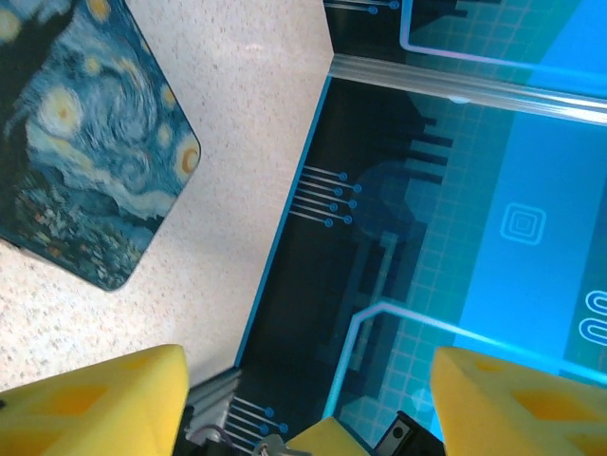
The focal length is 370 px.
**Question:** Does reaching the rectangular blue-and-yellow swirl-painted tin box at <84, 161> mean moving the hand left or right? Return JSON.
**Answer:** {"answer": "left"}

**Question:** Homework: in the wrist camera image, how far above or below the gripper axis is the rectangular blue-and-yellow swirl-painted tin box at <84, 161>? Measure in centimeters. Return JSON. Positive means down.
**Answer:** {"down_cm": -1.5}

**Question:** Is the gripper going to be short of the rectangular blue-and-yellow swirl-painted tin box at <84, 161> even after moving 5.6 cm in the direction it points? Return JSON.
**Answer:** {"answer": true}

